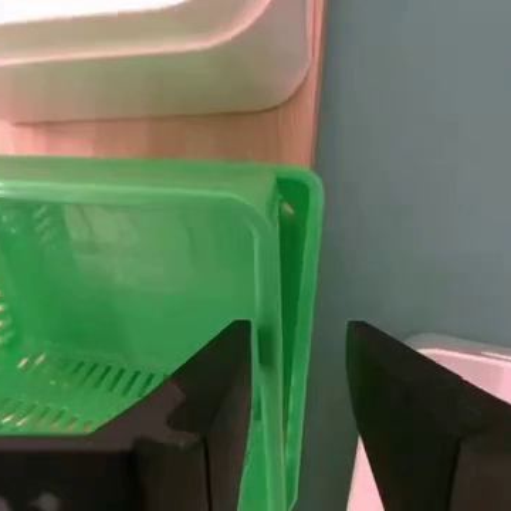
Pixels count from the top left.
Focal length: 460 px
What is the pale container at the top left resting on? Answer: It is resting on a wooden-looking surface.
How far do the arm's fingertips sit from the green basket located at [70, 307]? Tell me briefly. Answer: About 15.8 cm from the green basket located at [70, 307].
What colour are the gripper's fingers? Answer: The gripper's fingers are black.
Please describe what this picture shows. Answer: A gripper with two dark fingers is positioned at the rim of a green plastic basket, with a pale container on a wooden-looking surface behind it and a light pinkish object at the lower right.
